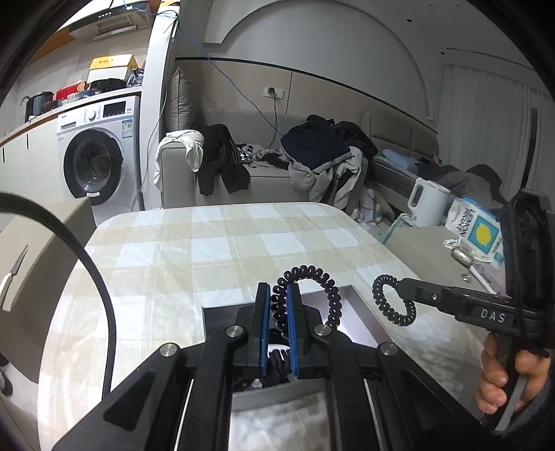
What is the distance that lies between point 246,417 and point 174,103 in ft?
4.760

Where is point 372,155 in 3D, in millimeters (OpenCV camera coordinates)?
(753, -649, 1492)

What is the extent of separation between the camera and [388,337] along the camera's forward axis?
0.623ft

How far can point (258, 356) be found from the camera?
70 millimetres

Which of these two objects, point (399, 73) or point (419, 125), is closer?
point (399, 73)

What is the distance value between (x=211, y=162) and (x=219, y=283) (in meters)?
0.965

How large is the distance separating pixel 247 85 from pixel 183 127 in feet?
2.448

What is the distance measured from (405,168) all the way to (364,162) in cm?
78.4

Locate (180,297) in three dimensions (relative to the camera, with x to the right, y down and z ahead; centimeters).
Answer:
(-14.1, 8.8, 28.0)

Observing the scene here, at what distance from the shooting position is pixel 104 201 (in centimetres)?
96.0

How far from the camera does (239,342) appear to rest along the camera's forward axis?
0.075 meters

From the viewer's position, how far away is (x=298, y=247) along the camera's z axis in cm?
43.4

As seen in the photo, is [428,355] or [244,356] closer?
[244,356]

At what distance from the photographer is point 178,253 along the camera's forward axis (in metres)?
0.364

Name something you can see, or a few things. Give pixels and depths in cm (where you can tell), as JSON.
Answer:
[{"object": "checked cloth", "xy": [225, 243], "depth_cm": 41.2}, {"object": "black spiral hair tie", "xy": [312, 274]}, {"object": "carton", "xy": [479, 232]}, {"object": "open grey box", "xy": [361, 312], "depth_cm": 23.9}, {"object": "washing machine", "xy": [94, 156]}, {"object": "white kettle", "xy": [428, 205], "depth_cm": 79.2}]

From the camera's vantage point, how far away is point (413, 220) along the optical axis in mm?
887

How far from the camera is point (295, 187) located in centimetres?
125.0

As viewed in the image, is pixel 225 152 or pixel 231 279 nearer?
pixel 231 279
